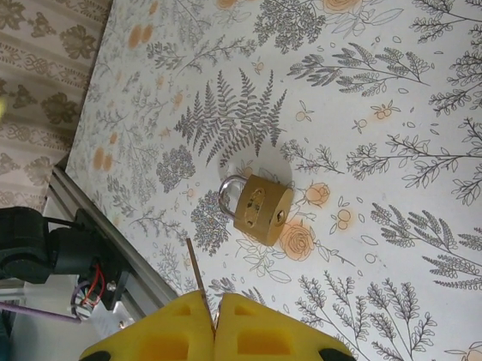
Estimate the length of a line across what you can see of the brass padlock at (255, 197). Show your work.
Actual size: about 4.6 cm
Opposite edges: (242, 231), (263, 178)
Size in the image = sqrt((263 - 242)^2 + (231 - 178)^2) = 57 px
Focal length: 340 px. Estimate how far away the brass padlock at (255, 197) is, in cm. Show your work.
Depth = focal length * actual size / size in the image = 340 * 4.6 / 57 = 27.4 cm
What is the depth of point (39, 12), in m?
0.630
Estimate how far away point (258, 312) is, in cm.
7.8
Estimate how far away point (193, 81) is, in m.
0.386
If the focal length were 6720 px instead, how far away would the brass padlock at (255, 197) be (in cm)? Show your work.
Depth = focal length * actual size / size in the image = 6720 * 4.6 / 57 = 542.3 cm
